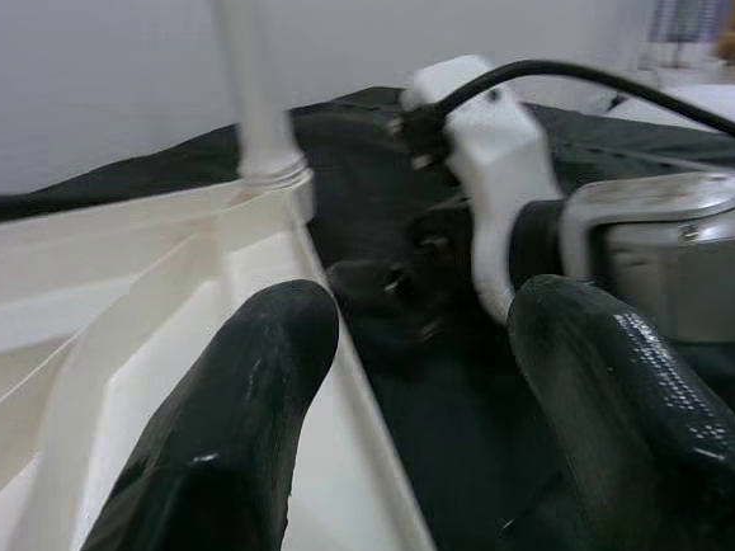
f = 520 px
Guess how far the point at column 547, row 366 is from the lens. Use inches. approximately 3.3 inches
How far back from the lens is the point at column 434, row 85 (inches)? approximately 8.7 inches
quick check: the point at column 556, row 243 or the point at column 583, row 339 closer to cam? the point at column 583, row 339
Distance of the point at column 231, row 340 from the lens (inches)? approximately 2.9 inches
What is the distance between the camera and the point at column 508, row 180 (inches)? approximately 8.4 inches
distance the point at column 583, row 339 and the point at column 434, row 85
Use inches. approximately 6.9 inches
How far away does the point at column 484, row 235 sit from the point where this was shot (inches)? approximately 8.4 inches
